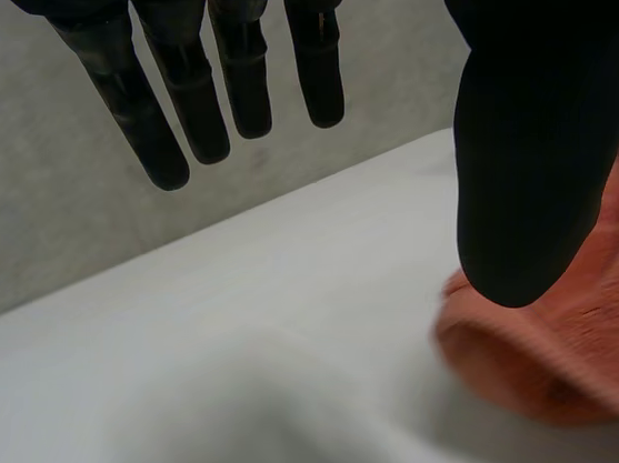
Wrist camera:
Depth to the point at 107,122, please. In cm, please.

58.1 cm

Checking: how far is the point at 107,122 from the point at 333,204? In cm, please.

31.9 cm

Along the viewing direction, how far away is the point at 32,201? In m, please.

0.543 m

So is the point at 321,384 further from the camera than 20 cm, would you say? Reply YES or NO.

YES

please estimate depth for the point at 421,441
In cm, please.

22.2 cm

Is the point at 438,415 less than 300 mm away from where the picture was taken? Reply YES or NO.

YES

